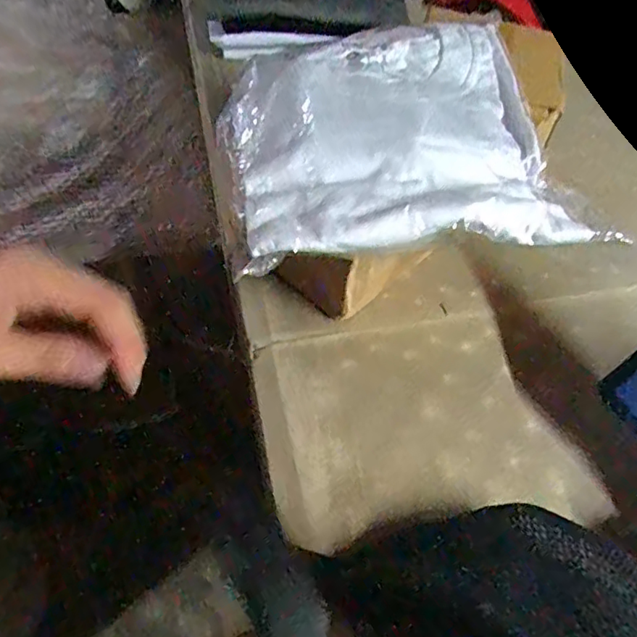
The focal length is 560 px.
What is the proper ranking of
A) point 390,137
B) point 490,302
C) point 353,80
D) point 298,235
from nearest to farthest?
point 298,235, point 390,137, point 353,80, point 490,302

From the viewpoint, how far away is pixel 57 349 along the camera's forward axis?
0.26 m

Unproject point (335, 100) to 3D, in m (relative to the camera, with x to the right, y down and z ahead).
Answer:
(0.011, -0.147, 0.378)

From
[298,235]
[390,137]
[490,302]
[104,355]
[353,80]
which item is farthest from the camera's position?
[490,302]

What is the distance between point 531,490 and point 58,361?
292 millimetres

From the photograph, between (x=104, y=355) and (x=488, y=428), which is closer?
(x=104, y=355)

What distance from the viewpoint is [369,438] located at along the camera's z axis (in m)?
0.38

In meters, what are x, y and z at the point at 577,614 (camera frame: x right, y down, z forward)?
(0.143, 0.164, 0.311)

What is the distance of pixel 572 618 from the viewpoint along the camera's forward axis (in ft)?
1.02

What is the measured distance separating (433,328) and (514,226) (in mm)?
136

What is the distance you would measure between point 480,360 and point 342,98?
0.21m

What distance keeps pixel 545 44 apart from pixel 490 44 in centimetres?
9.1

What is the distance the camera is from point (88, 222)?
627mm

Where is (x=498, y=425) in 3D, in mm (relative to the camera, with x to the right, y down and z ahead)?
(123, 73, 386)

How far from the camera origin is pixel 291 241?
29.8 centimetres

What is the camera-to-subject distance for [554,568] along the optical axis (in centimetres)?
32.3

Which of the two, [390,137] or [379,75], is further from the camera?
[379,75]

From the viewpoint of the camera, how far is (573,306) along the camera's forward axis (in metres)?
0.45

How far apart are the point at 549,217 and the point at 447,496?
0.594 ft

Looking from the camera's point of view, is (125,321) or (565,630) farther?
(565,630)

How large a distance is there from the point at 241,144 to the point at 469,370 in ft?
0.73

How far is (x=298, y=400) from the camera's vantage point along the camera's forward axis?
384mm

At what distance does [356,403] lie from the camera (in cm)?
39.0
